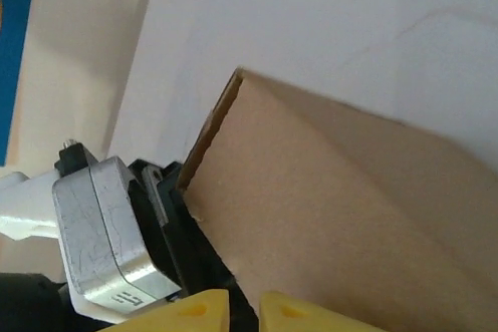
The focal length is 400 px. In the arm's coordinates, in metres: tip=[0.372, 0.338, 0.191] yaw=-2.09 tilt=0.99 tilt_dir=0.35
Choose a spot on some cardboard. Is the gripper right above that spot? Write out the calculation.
Cardboard: at (339, 207)
Where the gripper would land: (495, 255)
Offset right in the picture ≈ 0.010 m (as if seen from straight overhead; perspective puts the point's pixel left of the landing spot)
Offset up in the picture ≈ 0.024 m
Picture right, in the arm's axes = (cos(yaw), sin(yaw)) = (cos(-2.09), sin(-2.09)) = (-0.496, -0.868)
Picture up, in the arm's axes = (-sin(yaw), cos(yaw)) = (0.868, -0.496)
Move = offset right * picture right + offset up * picture up = 0.010 * (-0.496, -0.868) + 0.024 * (0.868, -0.496) = (0.016, -0.021) m
New position = tip + move = (0.372, 0.338) + (0.016, -0.021) = (0.388, 0.317) m
Length of the move = sqrt(0.016^2 + (-0.021)^2) = 0.026 m
Lined up (within 0.02 m)? 0.026 >= 0.02, so no
